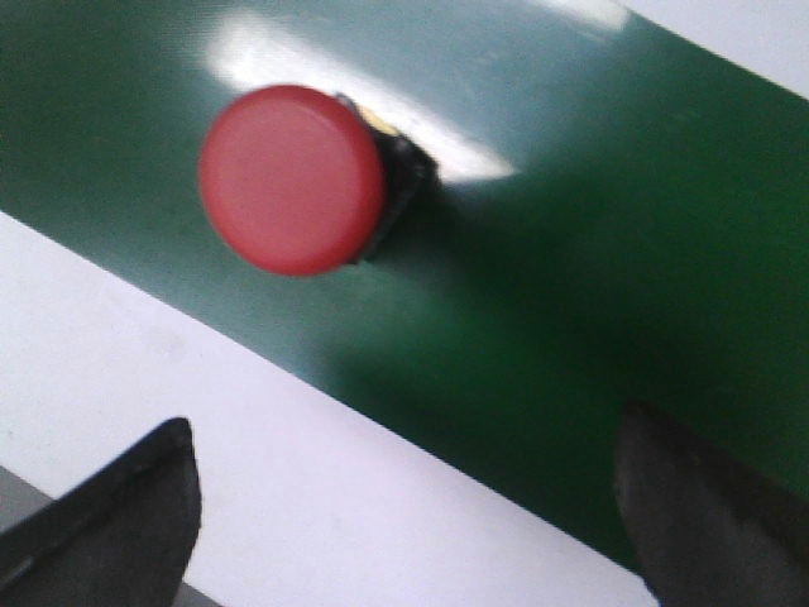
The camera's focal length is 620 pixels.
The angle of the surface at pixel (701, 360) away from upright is 89 deg.
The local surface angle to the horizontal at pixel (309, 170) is 1 deg.
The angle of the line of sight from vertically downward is 13 deg.
